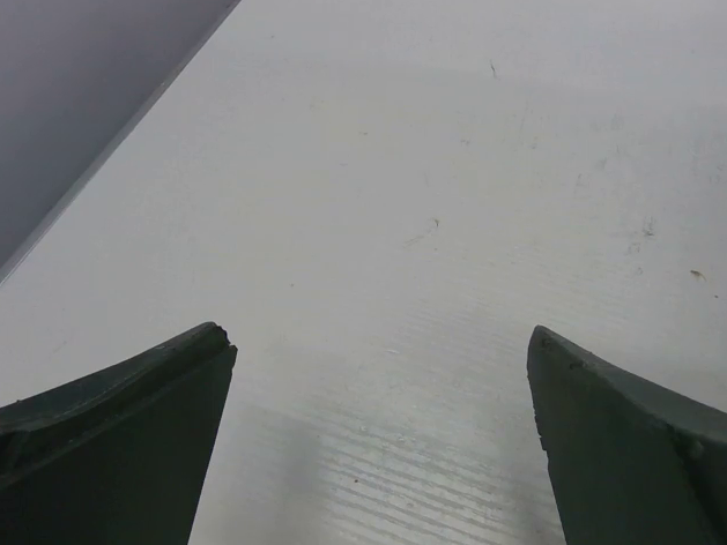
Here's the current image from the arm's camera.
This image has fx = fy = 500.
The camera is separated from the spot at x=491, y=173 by 249 mm.
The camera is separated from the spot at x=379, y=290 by 223 mm.
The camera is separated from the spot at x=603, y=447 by 95 mm.
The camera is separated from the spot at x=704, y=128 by 245 mm.
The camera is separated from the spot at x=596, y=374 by 102 mm.
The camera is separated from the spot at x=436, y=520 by 171 mm.
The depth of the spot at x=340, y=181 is 260 mm.
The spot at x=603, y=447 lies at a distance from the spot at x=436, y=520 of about 95 mm.
